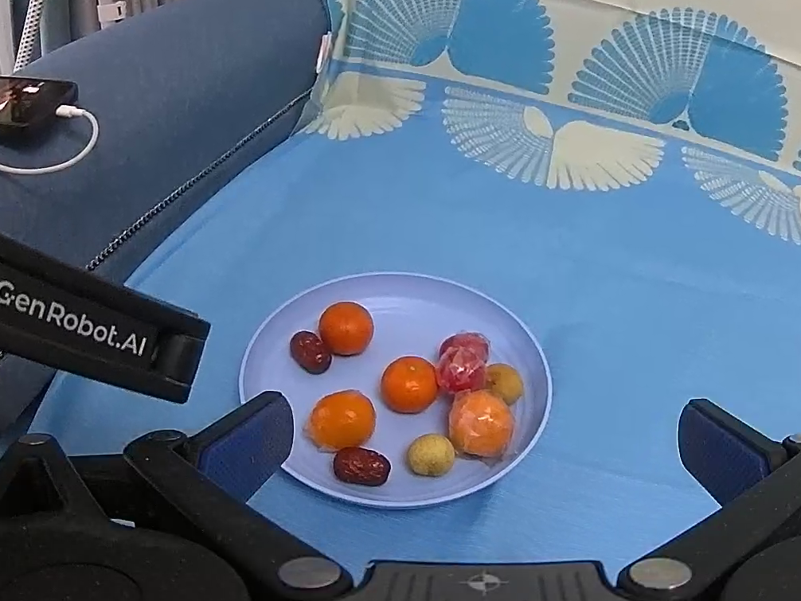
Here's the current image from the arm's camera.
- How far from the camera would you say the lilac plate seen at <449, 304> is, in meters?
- 0.445m
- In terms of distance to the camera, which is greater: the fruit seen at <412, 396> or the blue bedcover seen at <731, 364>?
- The blue bedcover
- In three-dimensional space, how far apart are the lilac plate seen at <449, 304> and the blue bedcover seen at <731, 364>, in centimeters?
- 22.7cm
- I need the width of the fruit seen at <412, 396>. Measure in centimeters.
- 3.7cm
